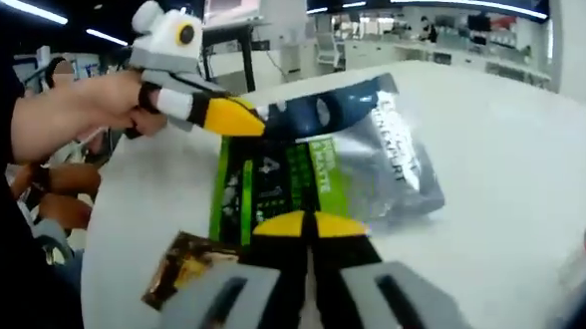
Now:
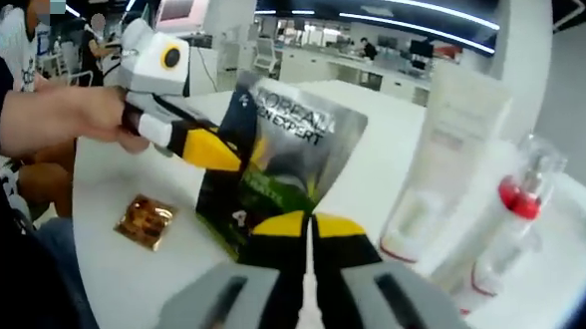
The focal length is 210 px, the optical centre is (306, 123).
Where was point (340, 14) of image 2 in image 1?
[391, 0]
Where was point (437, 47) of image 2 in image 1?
[492, 20]
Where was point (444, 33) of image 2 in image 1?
[496, 4]
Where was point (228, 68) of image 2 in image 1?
[291, 69]
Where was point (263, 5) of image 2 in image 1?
[313, 4]
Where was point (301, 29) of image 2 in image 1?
[357, 21]
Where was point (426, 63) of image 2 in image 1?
[485, 38]
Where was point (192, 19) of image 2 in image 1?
[246, 6]
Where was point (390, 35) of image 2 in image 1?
[445, 14]
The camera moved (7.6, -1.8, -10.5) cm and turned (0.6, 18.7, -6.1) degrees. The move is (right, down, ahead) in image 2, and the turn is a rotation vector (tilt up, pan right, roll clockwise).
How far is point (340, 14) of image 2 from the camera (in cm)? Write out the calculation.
Match in image 1: (391, 0)
Lens distortion: too large to triangulate
Estimated depth ≈ 480.2 cm
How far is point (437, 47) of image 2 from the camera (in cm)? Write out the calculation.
Match in image 1: (492, 20)
Lens distortion: too large to triangulate
Estimated depth ≈ 416.8 cm
